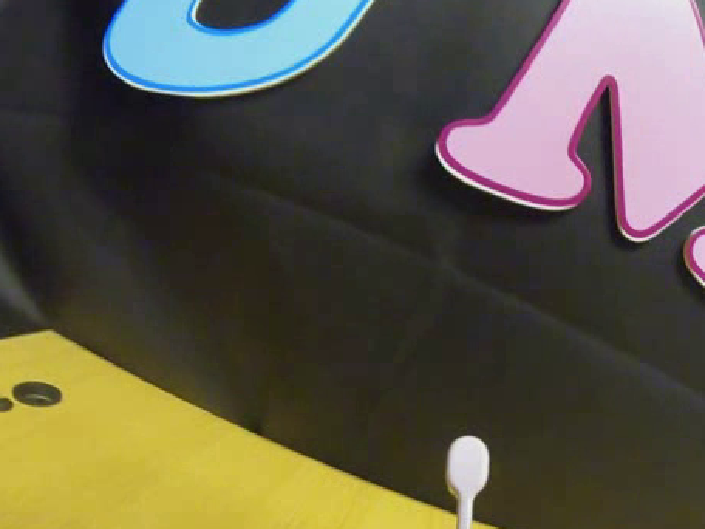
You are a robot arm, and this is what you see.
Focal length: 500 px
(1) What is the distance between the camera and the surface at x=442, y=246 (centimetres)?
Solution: 37.2 cm
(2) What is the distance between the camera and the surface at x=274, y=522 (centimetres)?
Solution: 33.7 cm
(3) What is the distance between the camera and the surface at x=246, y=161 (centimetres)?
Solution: 40.1 cm
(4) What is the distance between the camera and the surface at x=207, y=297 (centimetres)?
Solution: 42.4 cm
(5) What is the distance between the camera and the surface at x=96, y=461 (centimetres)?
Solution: 34.4 cm
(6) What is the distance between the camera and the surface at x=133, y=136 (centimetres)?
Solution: 42.2 cm
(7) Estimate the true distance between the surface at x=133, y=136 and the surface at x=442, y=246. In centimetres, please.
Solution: 30.8 cm
